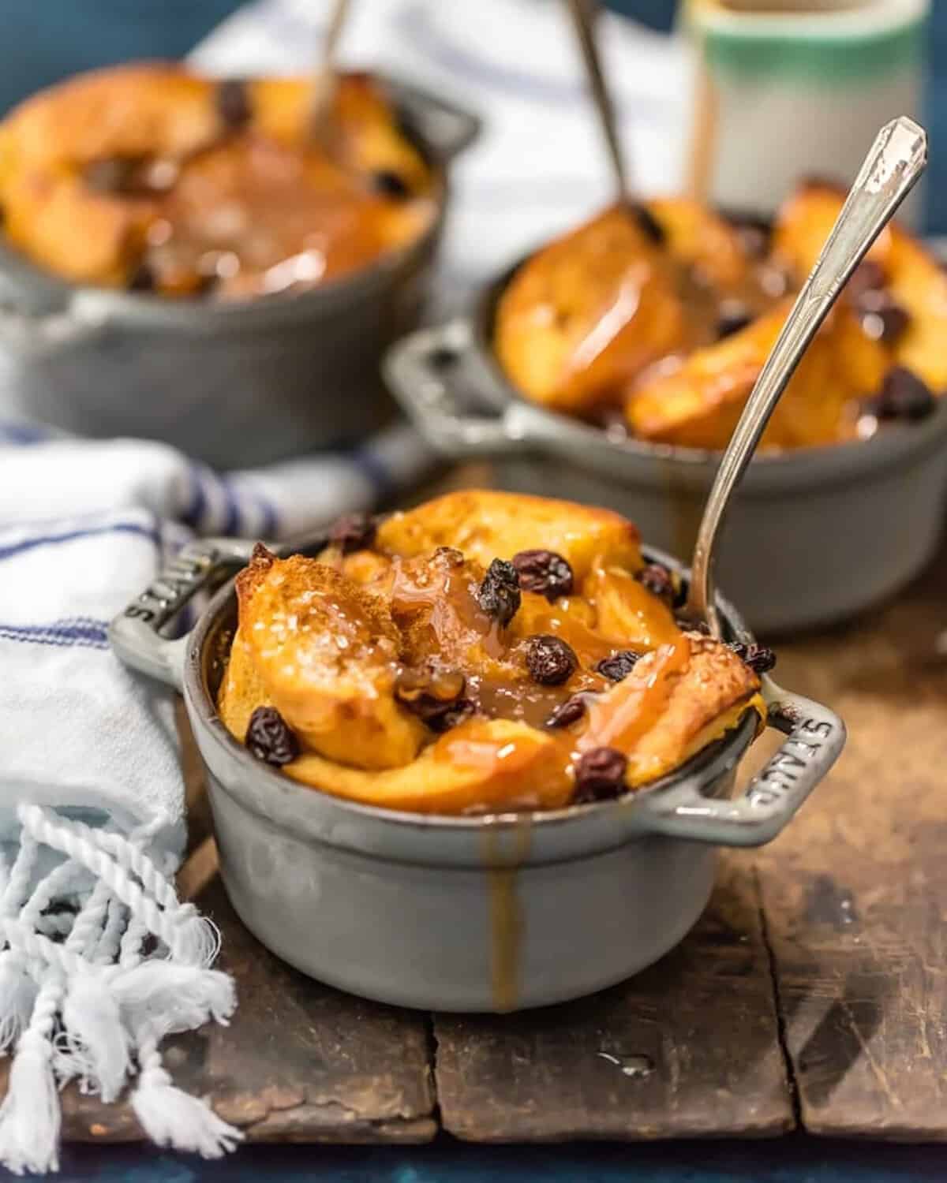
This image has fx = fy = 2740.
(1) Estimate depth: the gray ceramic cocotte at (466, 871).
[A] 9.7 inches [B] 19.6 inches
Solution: B
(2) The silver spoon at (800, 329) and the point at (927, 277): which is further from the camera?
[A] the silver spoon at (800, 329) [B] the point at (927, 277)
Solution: B
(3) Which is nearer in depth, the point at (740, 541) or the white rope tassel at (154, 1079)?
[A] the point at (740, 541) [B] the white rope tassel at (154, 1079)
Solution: B
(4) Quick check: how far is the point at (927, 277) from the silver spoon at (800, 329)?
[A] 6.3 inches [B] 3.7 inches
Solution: A
